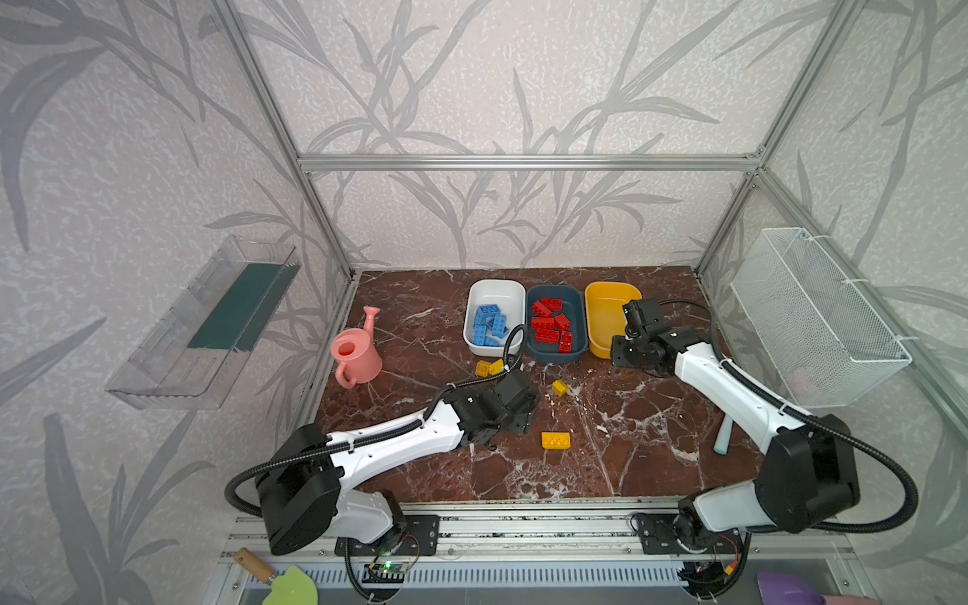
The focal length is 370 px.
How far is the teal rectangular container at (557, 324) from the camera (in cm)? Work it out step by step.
Endpoints: (557, 285), (557, 363)
Actual size ≈ 22.9 cm
Apparent size = 363 - 285 = 78 px
Depth = focal length × actual size / apparent size = 370 × 22.9 / 78 = 108.6 cm
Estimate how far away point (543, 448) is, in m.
0.86
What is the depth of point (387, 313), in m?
1.12
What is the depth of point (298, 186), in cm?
98.7
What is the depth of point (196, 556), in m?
0.68
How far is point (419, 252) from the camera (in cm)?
121.9
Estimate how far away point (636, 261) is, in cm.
126.2
